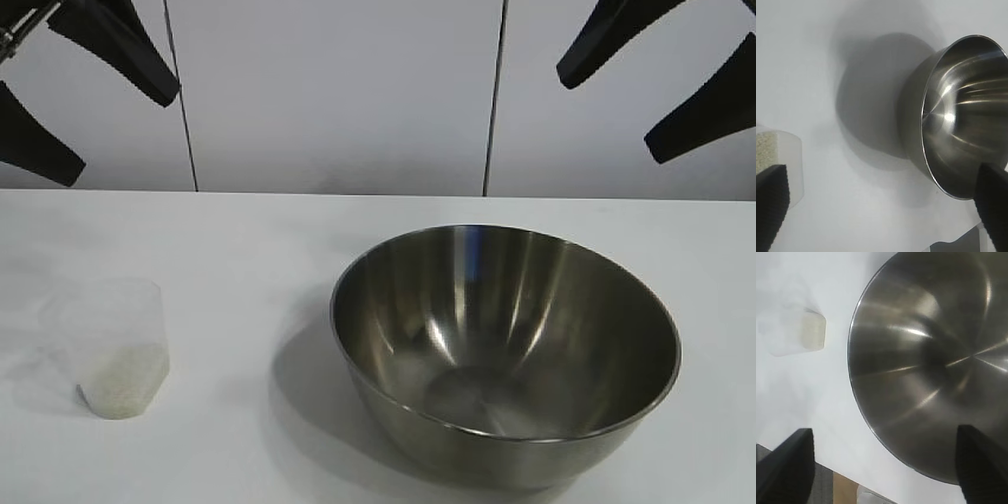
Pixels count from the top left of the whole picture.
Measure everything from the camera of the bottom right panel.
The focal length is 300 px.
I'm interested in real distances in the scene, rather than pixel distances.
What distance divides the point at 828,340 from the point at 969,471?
0.30 metres

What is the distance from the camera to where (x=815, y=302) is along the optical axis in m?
0.39

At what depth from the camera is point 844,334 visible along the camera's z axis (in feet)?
1.20

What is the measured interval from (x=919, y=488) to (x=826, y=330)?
22.1 centimetres

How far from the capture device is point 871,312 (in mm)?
276

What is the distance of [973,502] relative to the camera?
10.5 cm

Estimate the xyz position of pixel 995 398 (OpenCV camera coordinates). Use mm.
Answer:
(97, 17, 255)

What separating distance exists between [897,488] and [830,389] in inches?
5.85

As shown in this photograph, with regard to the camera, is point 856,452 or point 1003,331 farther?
point 856,452

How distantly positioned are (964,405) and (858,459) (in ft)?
0.52

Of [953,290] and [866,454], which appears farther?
[866,454]

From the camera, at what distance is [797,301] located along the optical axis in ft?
1.35

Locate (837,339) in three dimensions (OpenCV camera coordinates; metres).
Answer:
(-0.056, -0.049, 0.375)

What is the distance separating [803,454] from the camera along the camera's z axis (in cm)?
10.6

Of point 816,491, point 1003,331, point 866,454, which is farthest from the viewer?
point 816,491

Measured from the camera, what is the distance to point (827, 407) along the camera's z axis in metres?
0.39

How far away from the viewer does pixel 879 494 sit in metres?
0.35
